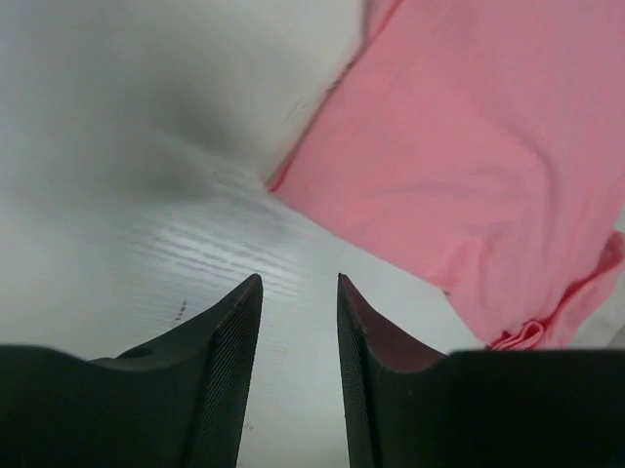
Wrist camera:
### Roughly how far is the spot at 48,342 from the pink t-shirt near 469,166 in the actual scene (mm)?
That's roughly 242 millimetres.

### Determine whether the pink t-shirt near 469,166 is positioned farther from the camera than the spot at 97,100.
Yep

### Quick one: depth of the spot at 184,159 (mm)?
About 150 millimetres.

